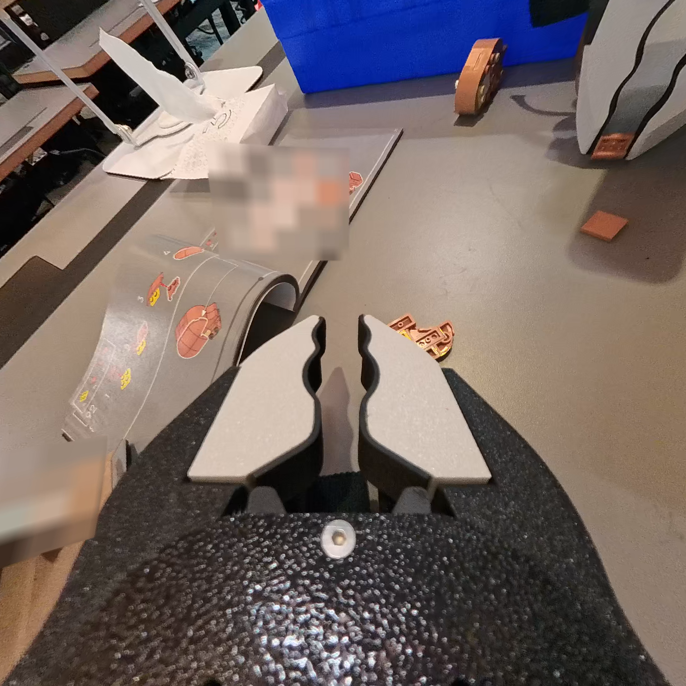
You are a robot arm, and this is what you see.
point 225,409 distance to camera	8 cm.
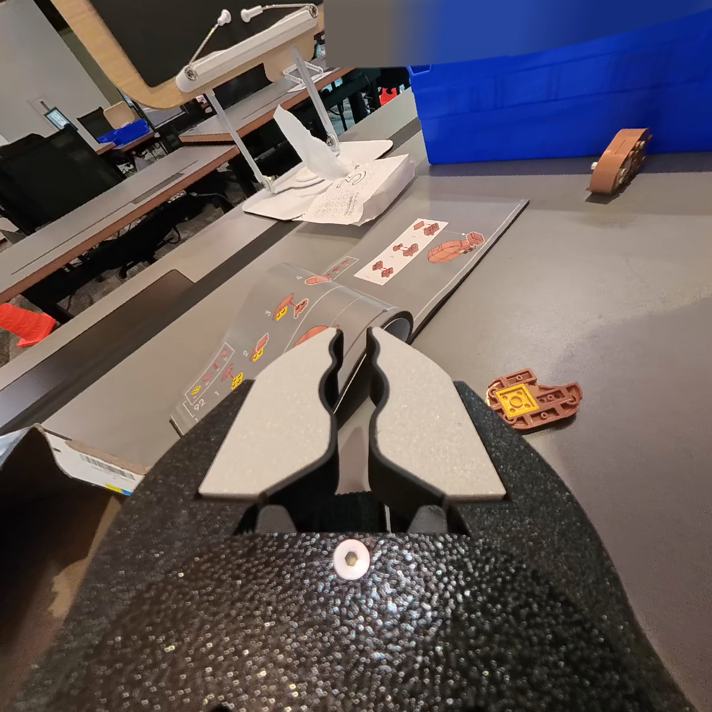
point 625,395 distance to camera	15 cm.
